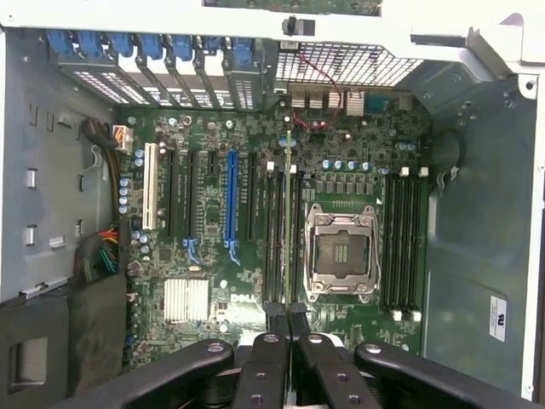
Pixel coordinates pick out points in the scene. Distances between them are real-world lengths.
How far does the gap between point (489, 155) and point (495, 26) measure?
0.10 meters

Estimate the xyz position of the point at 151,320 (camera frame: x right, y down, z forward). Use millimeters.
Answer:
(-126, 117, 348)

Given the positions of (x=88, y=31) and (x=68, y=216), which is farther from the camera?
(x=68, y=216)

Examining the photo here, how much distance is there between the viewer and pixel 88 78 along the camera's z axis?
0.864 ft

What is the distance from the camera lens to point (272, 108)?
34.9 centimetres

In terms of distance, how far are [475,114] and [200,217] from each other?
269 mm

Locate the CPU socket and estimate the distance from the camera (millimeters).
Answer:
(341, 252), 351 millimeters

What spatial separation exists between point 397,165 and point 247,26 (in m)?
0.22

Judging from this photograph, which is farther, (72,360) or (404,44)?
(72,360)

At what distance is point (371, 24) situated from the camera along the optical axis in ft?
0.65

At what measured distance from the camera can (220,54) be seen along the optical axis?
0.24 metres

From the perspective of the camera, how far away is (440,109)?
0.951ft

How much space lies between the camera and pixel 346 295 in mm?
355

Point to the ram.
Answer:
[289,221]

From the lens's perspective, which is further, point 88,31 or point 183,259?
point 183,259

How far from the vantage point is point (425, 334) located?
354 mm

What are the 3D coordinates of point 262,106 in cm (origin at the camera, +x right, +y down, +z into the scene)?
(-0.9, -10.1, 33.1)

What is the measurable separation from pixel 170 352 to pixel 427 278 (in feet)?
0.92

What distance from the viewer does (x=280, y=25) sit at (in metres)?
0.20
